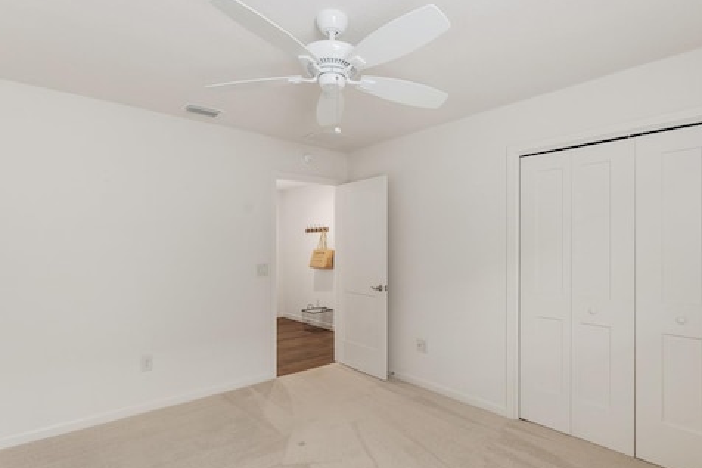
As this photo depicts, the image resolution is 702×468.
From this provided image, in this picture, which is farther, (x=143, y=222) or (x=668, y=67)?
(x=143, y=222)

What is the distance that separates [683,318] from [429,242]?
6.35ft

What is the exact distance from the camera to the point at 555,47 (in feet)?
6.90

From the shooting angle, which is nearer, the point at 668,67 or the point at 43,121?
the point at 668,67

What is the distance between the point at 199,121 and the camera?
11.7 ft

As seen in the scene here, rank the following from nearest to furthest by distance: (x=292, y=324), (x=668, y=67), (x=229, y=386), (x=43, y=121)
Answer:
(x=668, y=67), (x=43, y=121), (x=229, y=386), (x=292, y=324)

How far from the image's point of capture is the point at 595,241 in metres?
2.49

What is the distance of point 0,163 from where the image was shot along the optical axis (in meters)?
2.75

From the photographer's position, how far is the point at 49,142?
2.92 metres

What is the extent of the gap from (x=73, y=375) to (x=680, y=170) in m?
4.27

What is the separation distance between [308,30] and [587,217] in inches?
82.8

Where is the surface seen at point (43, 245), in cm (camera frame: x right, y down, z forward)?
(-214, 9, 287)

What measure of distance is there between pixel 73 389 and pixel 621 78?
4.34m

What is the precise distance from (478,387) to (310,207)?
14.4ft

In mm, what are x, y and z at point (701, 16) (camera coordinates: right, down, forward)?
(1697, -1045, 1784)

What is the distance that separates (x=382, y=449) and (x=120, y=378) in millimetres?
2125

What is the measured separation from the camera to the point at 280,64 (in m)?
2.36

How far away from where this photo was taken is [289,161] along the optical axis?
13.4 feet

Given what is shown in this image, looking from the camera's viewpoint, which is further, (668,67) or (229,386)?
(229,386)

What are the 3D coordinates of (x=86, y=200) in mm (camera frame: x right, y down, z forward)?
(-1955, -244, 3036)

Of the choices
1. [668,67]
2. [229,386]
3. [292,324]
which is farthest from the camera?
[292,324]

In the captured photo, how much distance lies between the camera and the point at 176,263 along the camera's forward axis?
11.2 feet

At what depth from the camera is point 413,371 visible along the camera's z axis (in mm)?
3675
